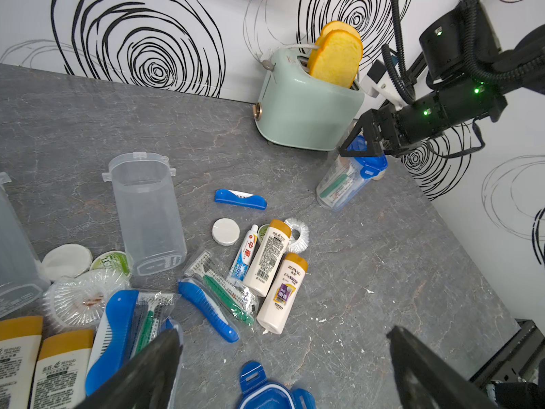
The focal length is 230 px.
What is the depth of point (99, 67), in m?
0.474
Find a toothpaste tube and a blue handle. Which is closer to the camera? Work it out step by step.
Toothpaste tube: pixel (247, 250), depth ~ 37.0 cm
Blue handle: pixel (190, 291), depth ~ 30.3 cm
Compare the depths: 30.3 < 37.0
Closer: blue handle
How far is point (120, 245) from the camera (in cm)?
31.5
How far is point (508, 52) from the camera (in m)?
0.259
